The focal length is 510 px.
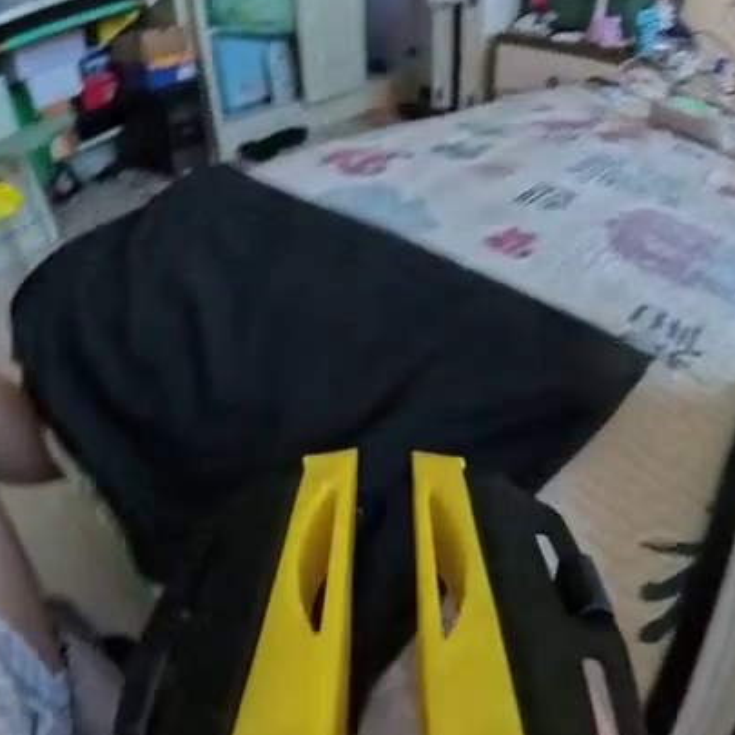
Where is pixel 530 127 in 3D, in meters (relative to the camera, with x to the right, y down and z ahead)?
(0.312, -0.479, 0.937)

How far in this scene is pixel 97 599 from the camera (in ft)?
2.701

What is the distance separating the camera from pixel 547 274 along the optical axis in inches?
20.09

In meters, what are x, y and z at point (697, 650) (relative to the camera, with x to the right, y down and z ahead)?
(0.172, 0.138, 0.202)

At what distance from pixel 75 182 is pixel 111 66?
681 mm

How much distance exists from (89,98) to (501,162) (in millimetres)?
2485

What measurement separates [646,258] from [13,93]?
107.61 inches

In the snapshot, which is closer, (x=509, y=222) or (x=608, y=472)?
(x=608, y=472)

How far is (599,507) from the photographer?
0.992 ft

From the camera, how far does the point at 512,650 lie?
0.215 feet

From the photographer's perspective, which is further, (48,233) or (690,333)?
(48,233)

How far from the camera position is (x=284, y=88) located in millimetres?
2736

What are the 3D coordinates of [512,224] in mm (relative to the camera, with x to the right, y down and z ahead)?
(171, -175, 595)

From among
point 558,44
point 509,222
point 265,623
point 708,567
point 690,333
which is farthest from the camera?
point 558,44

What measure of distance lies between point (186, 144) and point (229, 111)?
49.9 cm

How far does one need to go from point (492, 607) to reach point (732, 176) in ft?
3.380

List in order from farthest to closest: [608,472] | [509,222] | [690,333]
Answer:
[509,222] > [690,333] > [608,472]

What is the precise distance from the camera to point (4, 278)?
1.924m

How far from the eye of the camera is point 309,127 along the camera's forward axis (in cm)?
284.7

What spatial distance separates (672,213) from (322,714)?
29.77 inches

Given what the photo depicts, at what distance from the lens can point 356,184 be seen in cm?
72.2

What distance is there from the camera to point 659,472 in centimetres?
32.0
